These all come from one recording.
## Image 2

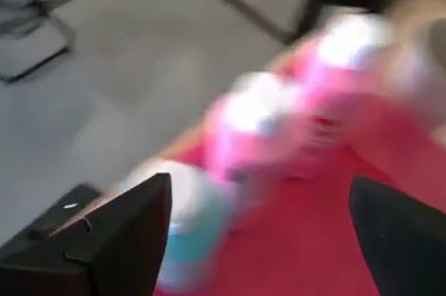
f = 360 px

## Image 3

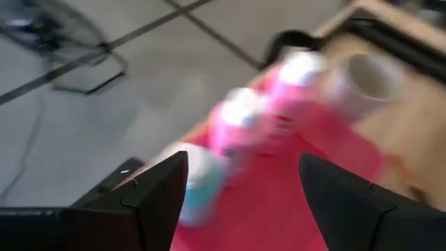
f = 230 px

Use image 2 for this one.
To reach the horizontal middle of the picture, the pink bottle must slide left.
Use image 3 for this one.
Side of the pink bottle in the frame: right.
